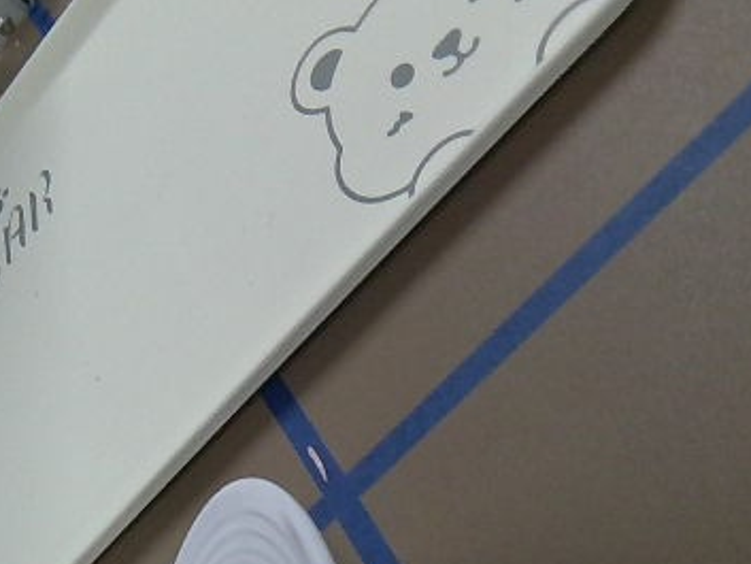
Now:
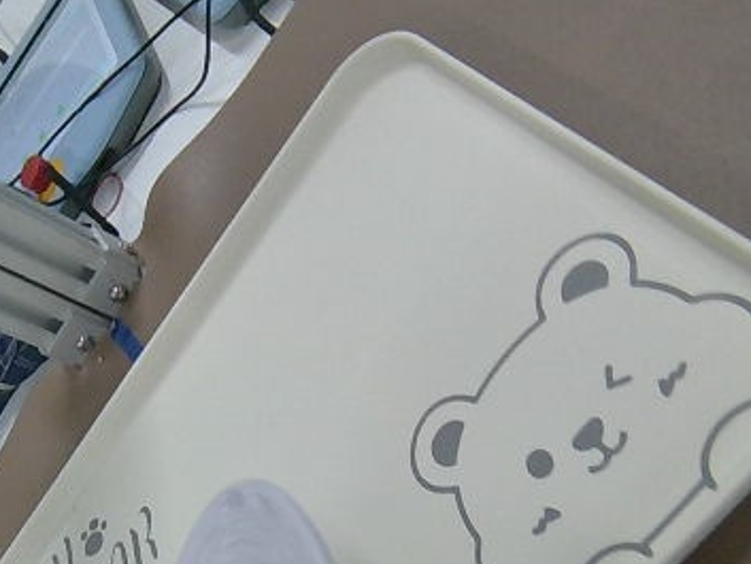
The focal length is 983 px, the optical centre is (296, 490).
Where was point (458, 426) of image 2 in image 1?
[337, 54]
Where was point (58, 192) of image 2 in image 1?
out of view
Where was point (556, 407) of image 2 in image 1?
[424, 24]
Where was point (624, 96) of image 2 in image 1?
out of view
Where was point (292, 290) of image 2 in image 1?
out of view
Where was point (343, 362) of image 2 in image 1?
[242, 14]
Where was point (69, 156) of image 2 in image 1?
out of view
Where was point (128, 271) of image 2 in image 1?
out of view
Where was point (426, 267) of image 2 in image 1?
out of view
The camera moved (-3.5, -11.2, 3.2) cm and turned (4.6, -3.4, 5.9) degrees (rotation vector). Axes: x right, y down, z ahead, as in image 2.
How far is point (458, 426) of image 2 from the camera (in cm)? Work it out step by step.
Match in image 1: (337, 54)
Lens distortion: small
With the camera's turn undone = (337, 54) rotated by (-4.6, 3.4, -5.9) degrees = (353, 139)
Shift in y = 139 - 426 = -287 px
Pixels from centre = 139 - 490 = -351 px
Depth = (focal length · move down - pixels from centre · move ahead) / shift = (983 · (-11.2) - (-351) · 3.2) / (-287) = (-11009.6 - (-1123.2)) / (-287) = -9886.4 / (-287) = 34.4 cm
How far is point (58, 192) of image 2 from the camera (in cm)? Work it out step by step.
Match in image 1: out of view, so can't triangulate
Estimated depth ≈ 79.1 cm
